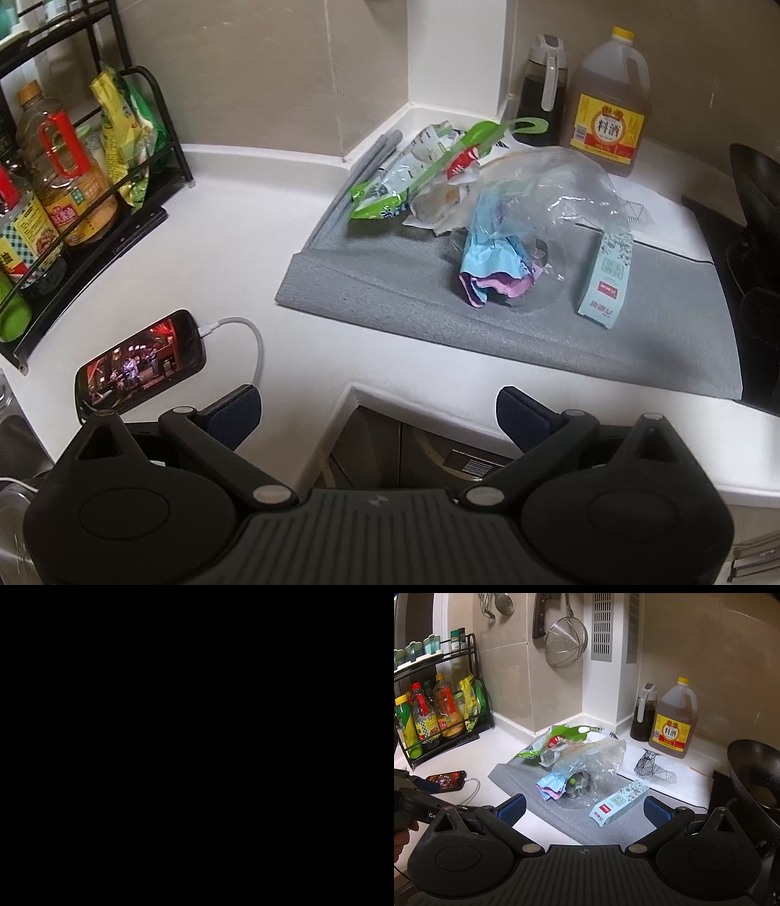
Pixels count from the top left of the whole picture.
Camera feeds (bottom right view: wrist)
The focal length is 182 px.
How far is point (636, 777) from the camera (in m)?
0.45
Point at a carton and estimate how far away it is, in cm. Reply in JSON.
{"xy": [618, 804], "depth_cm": 35.0}
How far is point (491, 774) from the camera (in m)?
0.43
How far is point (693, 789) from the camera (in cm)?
40.0
